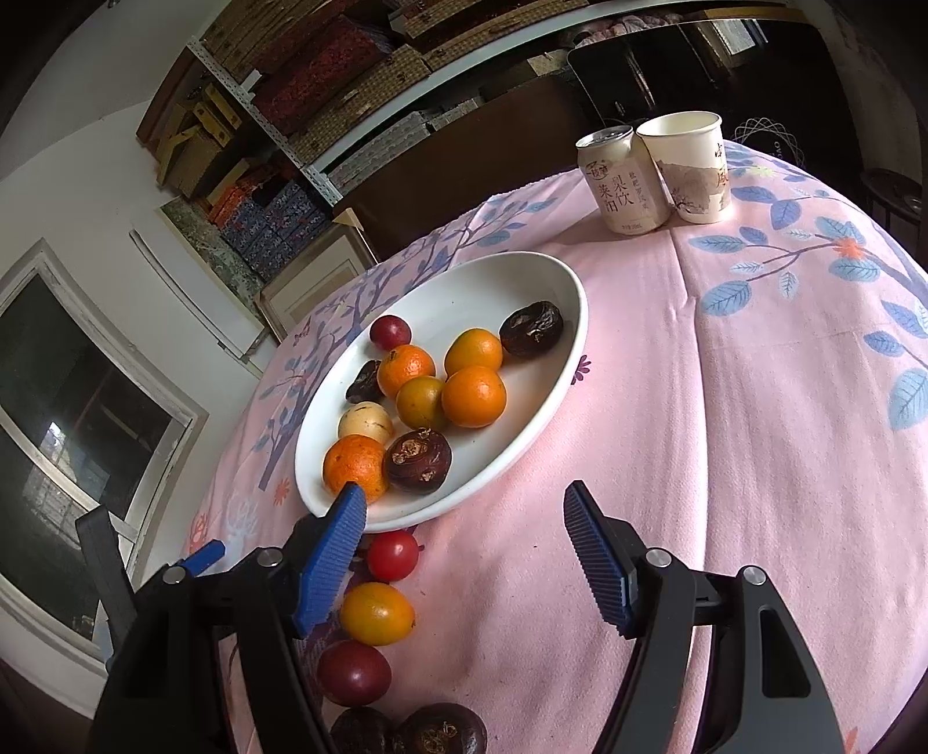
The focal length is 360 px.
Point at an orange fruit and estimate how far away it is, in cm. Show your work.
Position in the image: (475, 391)
Endpoints: (441, 396), (506, 396)
Span in the image = 506 - 441 = 65 px
Actual span: about 3.7 cm
Distance from the camera = focal length * actual span / span in the image = 360 * 3.7 / 65 = 20.5 cm
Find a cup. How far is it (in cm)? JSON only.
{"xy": [684, 142], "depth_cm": 16.7}
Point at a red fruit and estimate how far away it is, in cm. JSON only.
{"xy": [388, 331], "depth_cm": 31.9}
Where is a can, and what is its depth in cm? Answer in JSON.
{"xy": [613, 158], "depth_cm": 21.3}
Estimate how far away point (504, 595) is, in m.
0.150
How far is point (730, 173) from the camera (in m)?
0.221
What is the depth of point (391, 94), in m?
0.768
